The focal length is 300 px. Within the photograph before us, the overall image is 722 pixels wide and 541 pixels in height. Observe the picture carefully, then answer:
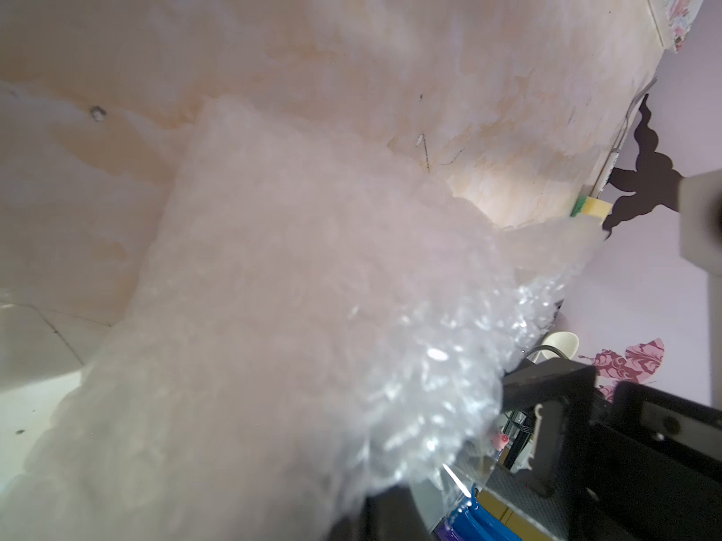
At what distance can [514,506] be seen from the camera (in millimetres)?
122

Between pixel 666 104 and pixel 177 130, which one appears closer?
pixel 177 130

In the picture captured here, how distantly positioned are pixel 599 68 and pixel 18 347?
1.514ft

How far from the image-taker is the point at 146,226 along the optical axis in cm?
10.0

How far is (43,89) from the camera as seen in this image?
0.242ft

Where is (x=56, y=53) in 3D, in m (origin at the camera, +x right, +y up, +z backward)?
(-0.075, 0.050, -0.073)

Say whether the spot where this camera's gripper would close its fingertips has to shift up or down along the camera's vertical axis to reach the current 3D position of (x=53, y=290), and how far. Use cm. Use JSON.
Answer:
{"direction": "up", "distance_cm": 4.2}

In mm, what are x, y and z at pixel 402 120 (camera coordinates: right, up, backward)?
(22, 74, -156)

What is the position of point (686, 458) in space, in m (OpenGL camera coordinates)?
(0.121, -0.065, -0.113)

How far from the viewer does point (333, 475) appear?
6.6 cm

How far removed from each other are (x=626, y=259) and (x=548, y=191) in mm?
385

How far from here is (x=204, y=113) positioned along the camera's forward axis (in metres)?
0.097

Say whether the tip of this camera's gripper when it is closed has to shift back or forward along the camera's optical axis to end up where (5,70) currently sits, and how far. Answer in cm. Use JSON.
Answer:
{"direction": "back", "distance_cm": 2.8}

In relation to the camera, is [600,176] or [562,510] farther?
[600,176]

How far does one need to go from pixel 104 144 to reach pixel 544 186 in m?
0.374

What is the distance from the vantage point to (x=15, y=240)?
8.2 centimetres

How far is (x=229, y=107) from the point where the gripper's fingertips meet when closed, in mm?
109

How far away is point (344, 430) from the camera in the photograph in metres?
0.073

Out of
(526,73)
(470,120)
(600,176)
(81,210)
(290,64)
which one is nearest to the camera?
(81,210)

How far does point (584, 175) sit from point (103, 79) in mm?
516

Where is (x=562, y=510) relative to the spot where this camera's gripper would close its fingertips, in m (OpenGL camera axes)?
(0.082, -0.045, -0.030)

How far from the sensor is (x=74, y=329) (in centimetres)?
9.9

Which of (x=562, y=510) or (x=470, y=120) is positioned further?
(x=470, y=120)

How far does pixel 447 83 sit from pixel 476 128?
47mm

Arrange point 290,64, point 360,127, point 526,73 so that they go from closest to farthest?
point 290,64 → point 360,127 → point 526,73

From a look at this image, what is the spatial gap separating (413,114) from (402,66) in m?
0.023

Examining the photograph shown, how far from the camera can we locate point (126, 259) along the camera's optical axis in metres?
0.100
